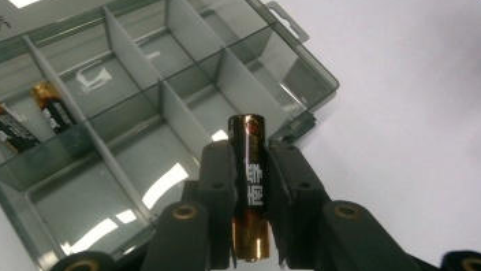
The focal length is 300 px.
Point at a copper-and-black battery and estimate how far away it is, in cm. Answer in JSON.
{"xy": [246, 136], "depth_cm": 10.3}
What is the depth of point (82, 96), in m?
0.199
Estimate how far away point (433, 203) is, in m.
0.230
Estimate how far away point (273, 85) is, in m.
0.236
